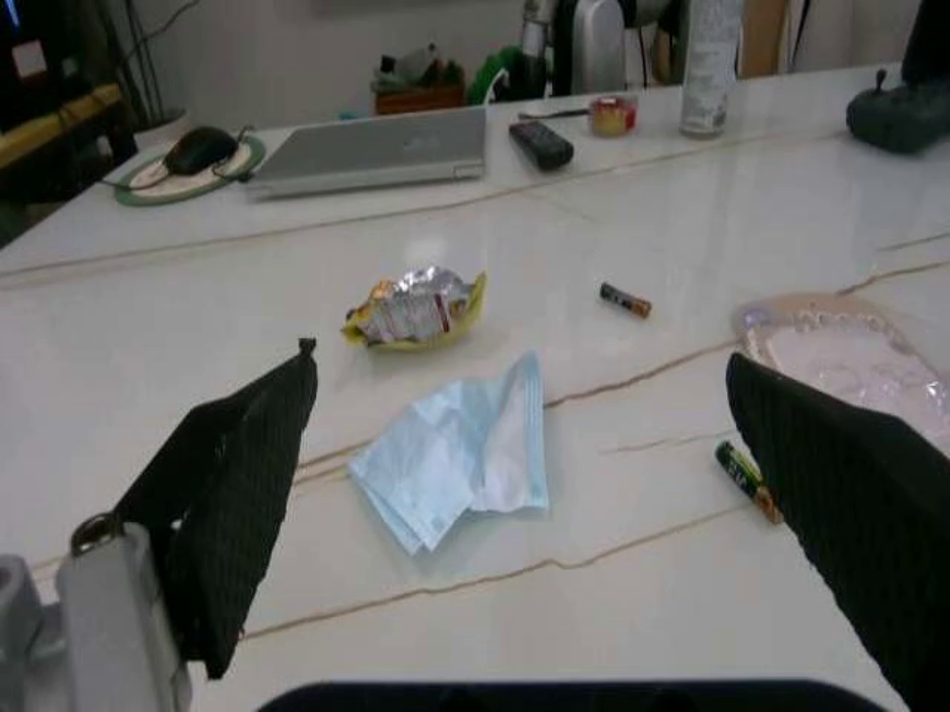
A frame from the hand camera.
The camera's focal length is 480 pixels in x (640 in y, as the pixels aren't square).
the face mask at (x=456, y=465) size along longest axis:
11.7 centimeters
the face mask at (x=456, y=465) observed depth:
28.7 centimeters
